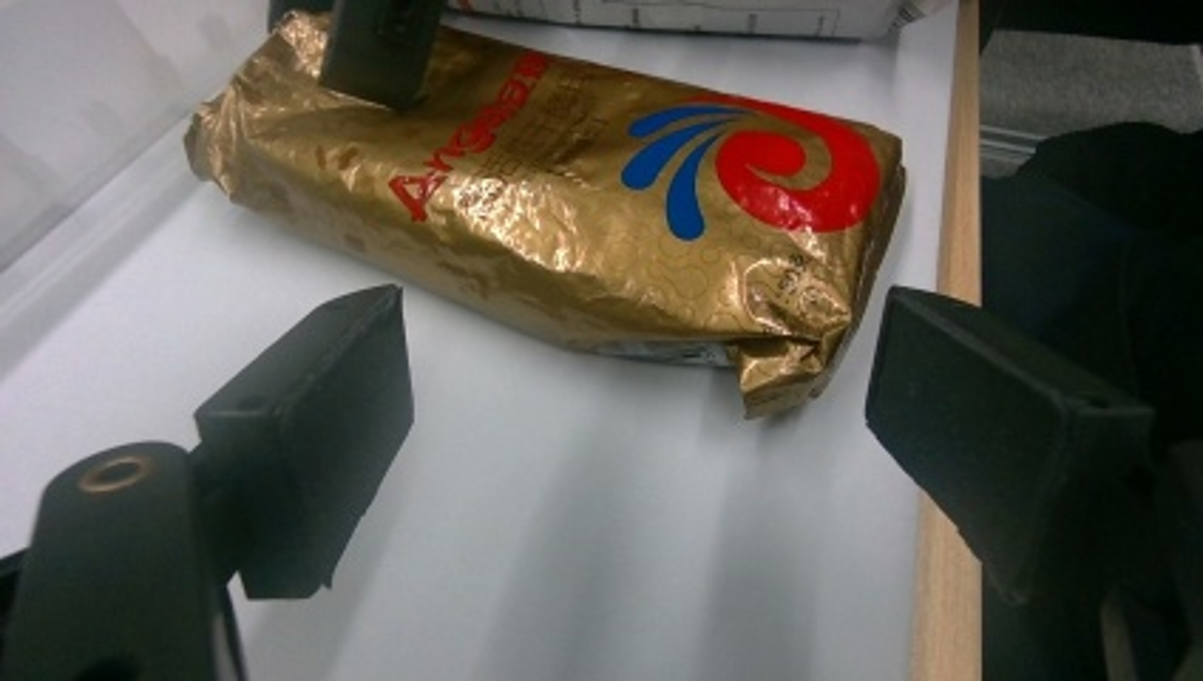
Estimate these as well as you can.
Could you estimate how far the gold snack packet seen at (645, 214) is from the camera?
13.7 centimetres.

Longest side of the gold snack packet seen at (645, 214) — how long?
17.1 centimetres.

